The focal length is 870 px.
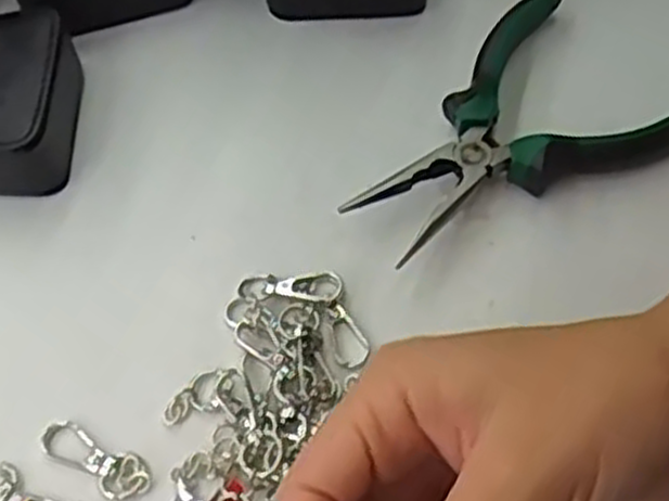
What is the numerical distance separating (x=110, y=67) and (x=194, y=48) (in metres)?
0.039

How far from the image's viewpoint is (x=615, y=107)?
399mm

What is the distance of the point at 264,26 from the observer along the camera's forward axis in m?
0.412

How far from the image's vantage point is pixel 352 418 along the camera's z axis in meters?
0.226

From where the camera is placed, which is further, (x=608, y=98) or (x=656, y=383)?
(x=608, y=98)

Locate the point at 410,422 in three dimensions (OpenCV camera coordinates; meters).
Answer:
(0.019, 0.043, 0.223)

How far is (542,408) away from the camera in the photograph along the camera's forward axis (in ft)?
0.685

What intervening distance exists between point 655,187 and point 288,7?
18.7 cm

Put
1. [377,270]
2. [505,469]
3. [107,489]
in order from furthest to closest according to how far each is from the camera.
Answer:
[377,270]
[107,489]
[505,469]

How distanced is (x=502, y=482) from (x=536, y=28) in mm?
252

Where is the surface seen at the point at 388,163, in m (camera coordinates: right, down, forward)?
(0.023, -0.037, 0.363)

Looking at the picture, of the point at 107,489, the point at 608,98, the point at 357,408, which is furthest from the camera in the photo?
the point at 608,98

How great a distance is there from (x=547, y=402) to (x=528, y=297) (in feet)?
0.426

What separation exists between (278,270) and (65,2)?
0.164 m

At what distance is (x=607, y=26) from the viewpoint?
0.417 metres

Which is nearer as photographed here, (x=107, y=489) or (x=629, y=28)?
(x=107, y=489)

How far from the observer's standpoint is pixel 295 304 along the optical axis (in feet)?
1.085

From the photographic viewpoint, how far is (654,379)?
0.687 feet

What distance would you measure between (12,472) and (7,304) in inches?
2.64

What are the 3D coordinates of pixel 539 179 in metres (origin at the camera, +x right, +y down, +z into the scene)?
(0.083, -0.029, 0.346)

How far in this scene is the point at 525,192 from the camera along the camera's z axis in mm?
354

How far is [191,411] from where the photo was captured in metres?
0.318

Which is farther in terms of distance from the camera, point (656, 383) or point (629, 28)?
point (629, 28)
